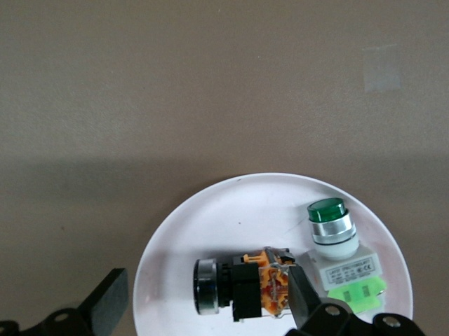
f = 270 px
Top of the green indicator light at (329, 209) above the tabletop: 2.5 cm
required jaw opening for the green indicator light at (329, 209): 2.2 cm
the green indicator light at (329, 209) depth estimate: 16.8 cm
